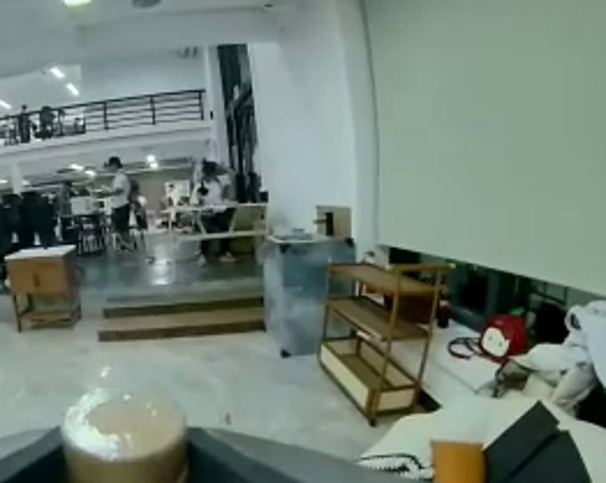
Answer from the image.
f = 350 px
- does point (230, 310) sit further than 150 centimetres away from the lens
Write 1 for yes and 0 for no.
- 1
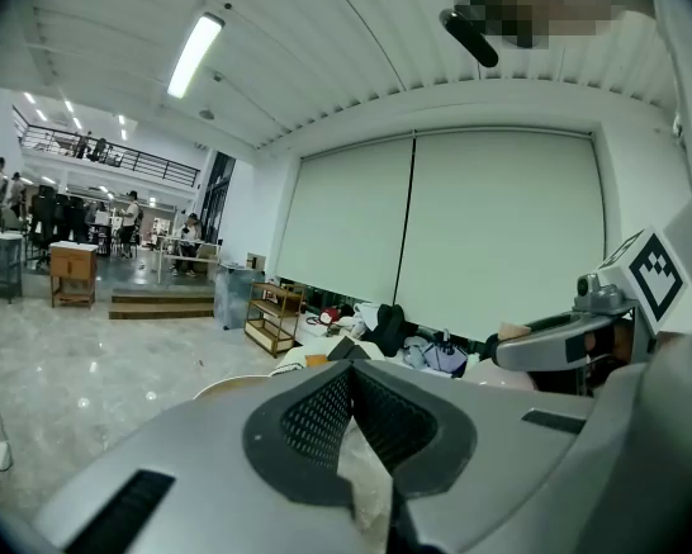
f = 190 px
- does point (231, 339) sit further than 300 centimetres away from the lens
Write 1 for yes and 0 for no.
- 0
